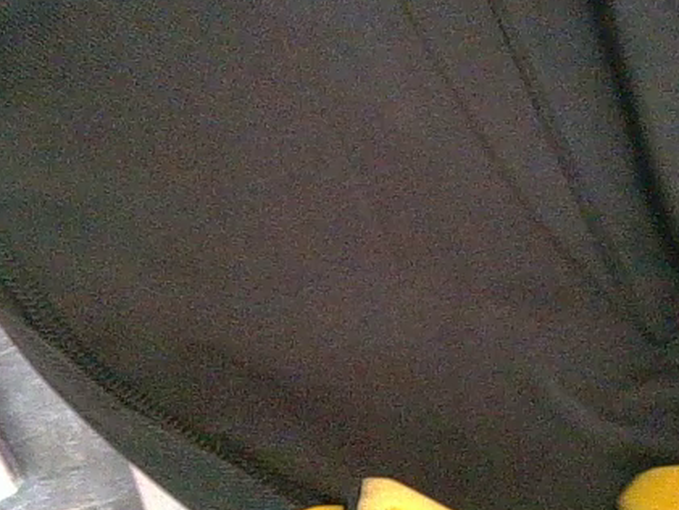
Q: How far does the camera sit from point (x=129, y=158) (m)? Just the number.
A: 0.199
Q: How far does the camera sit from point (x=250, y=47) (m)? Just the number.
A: 0.217
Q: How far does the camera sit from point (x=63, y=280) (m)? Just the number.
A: 0.182
